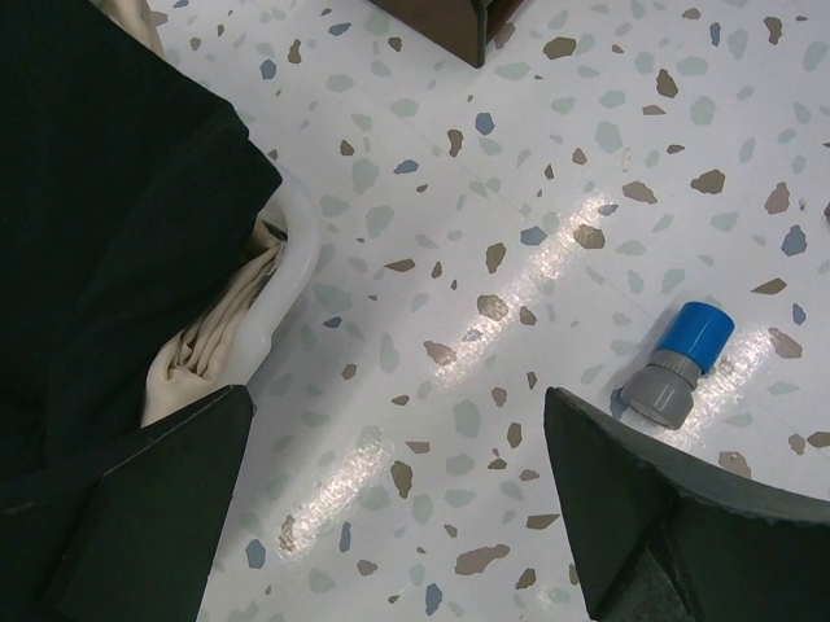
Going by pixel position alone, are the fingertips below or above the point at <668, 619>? above
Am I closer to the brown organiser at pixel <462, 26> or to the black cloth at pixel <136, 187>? the black cloth
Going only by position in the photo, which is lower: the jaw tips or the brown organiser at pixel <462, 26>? the jaw tips
